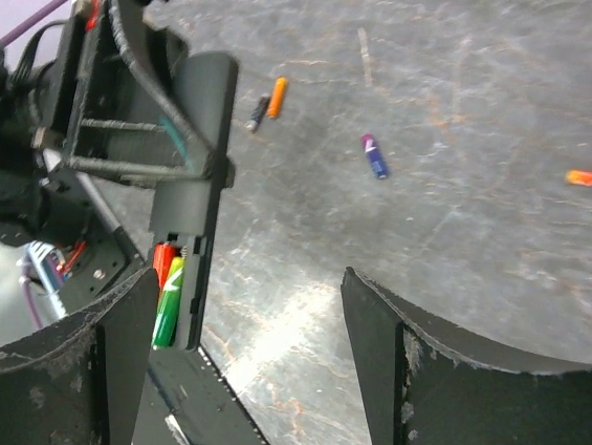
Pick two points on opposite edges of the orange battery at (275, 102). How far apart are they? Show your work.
Real size ~ 4.6 cm
Edges: (271, 118), (283, 76)
Size in pixels = sqrt((283 - 271)**2 + (118 - 76)**2) = 44 px
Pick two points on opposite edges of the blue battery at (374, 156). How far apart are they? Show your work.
Real size ~ 4.5 cm
Edges: (364, 134), (384, 178)
Size in pixels = sqrt((384 - 364)**2 + (178 - 134)**2) = 48 px
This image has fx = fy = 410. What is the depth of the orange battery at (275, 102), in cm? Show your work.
Depth = focal length * real size / size in pixels = 410 * 4.6 / 44 = 42.9 cm
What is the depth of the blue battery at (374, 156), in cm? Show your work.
Depth = focal length * real size / size in pixels = 410 * 4.5 / 48 = 38.4 cm
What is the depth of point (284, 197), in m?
0.40
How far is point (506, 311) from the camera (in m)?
0.30
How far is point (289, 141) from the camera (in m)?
0.41
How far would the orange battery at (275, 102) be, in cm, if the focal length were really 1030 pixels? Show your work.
Depth = focal length * real size / size in pixels = 1030 * 4.6 / 44 = 107.7 cm
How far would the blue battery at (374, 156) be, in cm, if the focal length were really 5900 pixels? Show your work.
Depth = focal length * real size / size in pixels = 5900 * 4.5 / 48 = 553.1 cm
